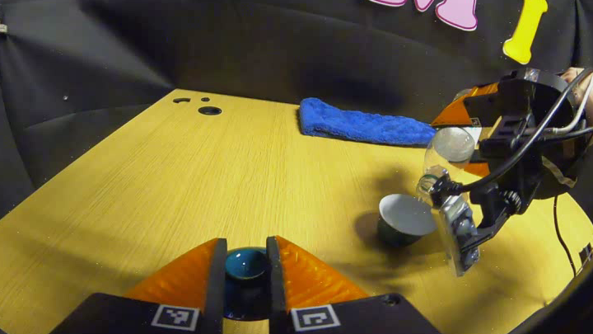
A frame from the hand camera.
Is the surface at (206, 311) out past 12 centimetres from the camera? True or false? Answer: False.
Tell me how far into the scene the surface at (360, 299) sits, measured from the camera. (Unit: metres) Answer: About 0.085 metres.
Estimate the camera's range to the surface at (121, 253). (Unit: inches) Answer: About 7.9 inches.
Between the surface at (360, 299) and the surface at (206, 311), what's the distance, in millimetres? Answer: About 54 millimetres.
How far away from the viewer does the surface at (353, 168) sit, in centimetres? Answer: About 45.7 centimetres.
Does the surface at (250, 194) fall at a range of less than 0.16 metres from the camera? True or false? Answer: False.
